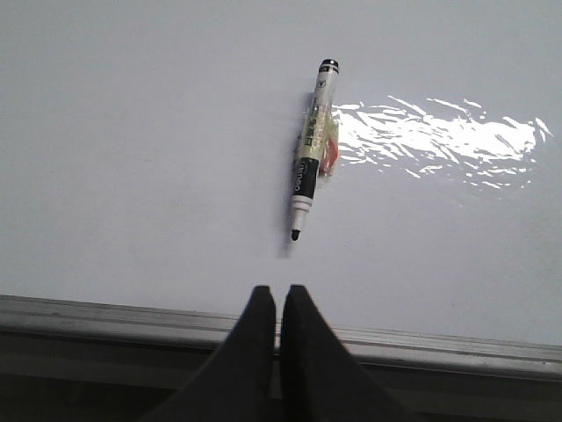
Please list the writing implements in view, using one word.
Marker
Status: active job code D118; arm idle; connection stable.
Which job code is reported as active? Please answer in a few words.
D118
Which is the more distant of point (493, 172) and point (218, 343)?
point (493, 172)
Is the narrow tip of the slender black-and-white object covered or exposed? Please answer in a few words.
The tip is exposed
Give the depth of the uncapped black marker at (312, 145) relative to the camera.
about 30.1 centimetres
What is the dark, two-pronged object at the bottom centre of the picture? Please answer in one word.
Gripper
